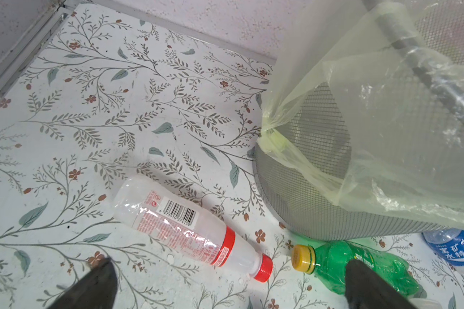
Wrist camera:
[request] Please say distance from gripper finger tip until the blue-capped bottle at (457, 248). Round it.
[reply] About 18 inches from the blue-capped bottle at (457, 248).
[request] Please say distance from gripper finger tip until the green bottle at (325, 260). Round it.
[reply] About 10 inches from the green bottle at (325, 260).
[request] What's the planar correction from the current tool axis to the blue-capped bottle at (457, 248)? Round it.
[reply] You'd move 13 inches right and 9 inches down.
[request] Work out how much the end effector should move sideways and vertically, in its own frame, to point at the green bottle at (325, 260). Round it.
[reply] It's 4 inches right and 7 inches down.
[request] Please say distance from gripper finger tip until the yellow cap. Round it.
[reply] About 10 inches from the yellow cap.
